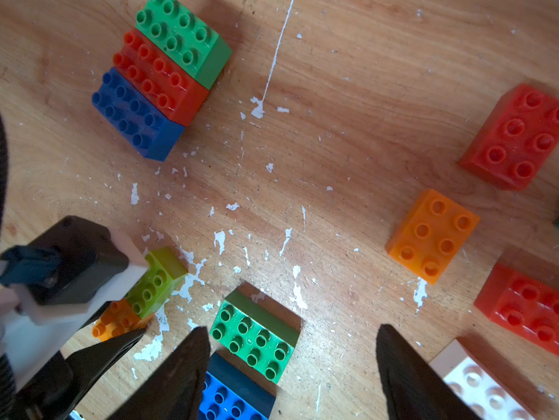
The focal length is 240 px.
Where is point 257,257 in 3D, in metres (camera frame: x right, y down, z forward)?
(-0.018, 0.036, 0.198)

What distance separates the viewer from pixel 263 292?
19.8 centimetres

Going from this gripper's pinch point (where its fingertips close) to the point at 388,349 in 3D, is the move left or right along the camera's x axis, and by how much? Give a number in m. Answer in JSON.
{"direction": "right", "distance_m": 0.035}

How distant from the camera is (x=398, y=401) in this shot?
0.08m

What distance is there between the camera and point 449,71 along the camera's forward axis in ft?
0.49

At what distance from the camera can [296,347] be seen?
192mm

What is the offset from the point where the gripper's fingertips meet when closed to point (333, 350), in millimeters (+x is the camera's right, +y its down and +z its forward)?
(36, 53, 87)

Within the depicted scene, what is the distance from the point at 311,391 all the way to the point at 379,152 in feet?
0.60

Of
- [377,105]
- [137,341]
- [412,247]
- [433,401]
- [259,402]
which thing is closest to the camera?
[433,401]

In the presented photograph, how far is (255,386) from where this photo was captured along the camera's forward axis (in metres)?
0.20

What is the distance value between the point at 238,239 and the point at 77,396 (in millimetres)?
147

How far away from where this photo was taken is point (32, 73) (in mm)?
267

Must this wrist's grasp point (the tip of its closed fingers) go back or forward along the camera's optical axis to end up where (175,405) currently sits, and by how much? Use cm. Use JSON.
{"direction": "back", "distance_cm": 1.7}

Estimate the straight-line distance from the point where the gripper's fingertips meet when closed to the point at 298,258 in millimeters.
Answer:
93

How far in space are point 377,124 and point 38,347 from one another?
238 mm

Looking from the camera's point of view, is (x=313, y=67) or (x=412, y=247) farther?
(x=313, y=67)

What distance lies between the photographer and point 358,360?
0.18 metres

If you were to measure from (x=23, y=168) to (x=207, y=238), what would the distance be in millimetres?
238

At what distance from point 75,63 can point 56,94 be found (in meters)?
0.04

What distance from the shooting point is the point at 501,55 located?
14.1cm

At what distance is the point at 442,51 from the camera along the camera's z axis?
150 millimetres

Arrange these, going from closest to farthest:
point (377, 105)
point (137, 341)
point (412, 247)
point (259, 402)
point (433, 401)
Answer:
point (433, 401)
point (412, 247)
point (377, 105)
point (259, 402)
point (137, 341)

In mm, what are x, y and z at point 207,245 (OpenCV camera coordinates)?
(-63, 29, 212)

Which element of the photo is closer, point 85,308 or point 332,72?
point 85,308

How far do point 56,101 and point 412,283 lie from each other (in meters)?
0.37

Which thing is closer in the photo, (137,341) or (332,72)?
(332,72)

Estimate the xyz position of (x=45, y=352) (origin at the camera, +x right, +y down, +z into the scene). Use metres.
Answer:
(-0.129, 0.074, 0.140)
